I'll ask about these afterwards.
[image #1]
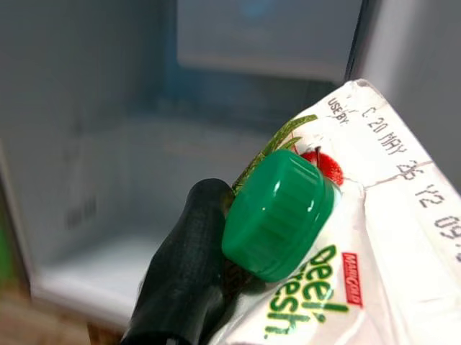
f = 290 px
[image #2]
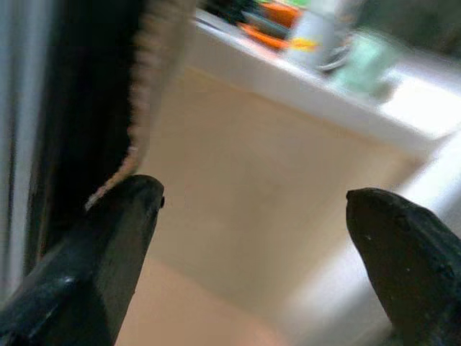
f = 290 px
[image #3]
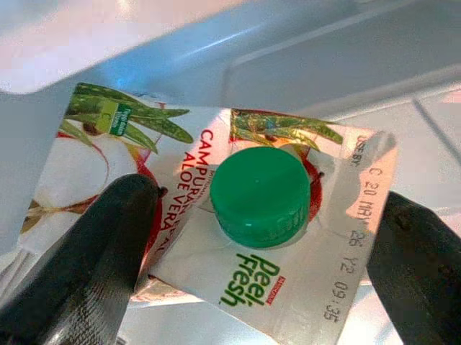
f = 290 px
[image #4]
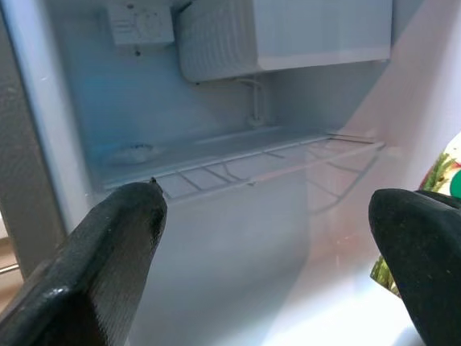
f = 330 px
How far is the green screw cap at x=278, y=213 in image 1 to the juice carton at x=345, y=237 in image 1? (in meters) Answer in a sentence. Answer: Going straight from the green screw cap at x=278, y=213 in image 1 to the juice carton at x=345, y=237 in image 1 covers 0.015 m.
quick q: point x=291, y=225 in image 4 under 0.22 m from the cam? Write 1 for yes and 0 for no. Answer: 0
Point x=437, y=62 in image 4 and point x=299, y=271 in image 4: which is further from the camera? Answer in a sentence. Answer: Between point x=437, y=62 in image 4 and point x=299, y=271 in image 4, the more distant from the lens is point x=299, y=271 in image 4.
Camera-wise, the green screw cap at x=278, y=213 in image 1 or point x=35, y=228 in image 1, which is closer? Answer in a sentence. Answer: Checking the green screw cap at x=278, y=213 in image 1 against point x=35, y=228 in image 1, the one with less depth is the green screw cap at x=278, y=213 in image 1.
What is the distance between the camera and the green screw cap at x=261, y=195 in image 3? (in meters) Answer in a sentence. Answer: Seen from the camera, the green screw cap at x=261, y=195 in image 3 lies at a depth of 0.073 m.
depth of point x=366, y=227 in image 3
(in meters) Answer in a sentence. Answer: The depth at point x=366, y=227 in image 3 is 0.077 m.
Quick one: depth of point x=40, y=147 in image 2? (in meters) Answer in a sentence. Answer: The camera's distance to point x=40, y=147 in image 2 comes out to 0.067 m.
